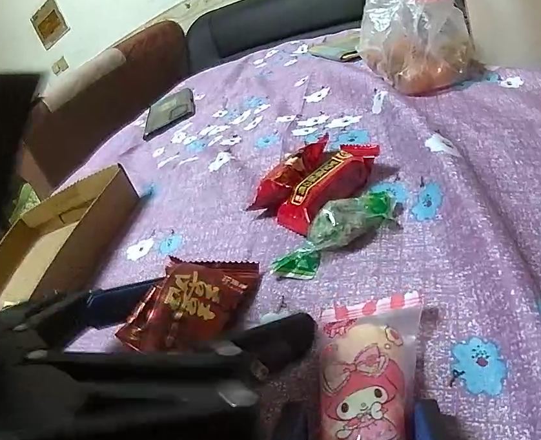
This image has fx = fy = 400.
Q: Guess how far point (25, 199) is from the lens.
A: 243.7cm.
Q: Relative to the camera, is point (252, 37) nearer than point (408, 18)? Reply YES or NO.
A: NO.
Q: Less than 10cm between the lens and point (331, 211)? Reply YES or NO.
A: NO.
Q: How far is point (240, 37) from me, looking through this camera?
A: 151.4cm.
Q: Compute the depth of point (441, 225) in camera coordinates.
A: 16.9cm.
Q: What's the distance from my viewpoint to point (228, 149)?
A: 34.7cm.
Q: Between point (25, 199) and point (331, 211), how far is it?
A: 287.2cm.
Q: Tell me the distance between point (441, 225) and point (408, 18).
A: 20.4cm.
